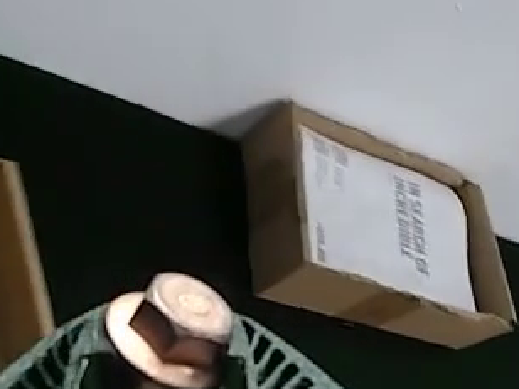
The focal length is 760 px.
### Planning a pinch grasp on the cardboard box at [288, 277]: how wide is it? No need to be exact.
About 5 inches.

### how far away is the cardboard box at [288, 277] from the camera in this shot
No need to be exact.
About 17 inches.

